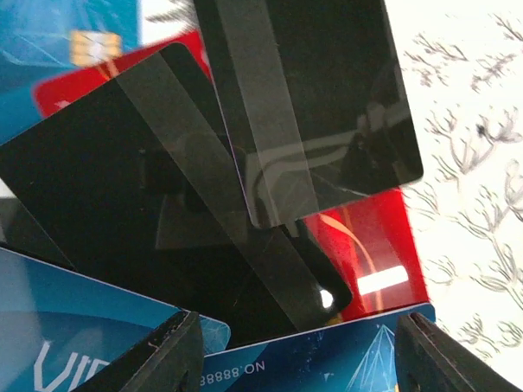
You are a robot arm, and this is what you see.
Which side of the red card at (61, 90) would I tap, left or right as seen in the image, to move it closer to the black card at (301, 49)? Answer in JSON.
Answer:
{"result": "left"}
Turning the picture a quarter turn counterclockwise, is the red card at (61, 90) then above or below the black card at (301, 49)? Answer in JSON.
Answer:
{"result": "below"}
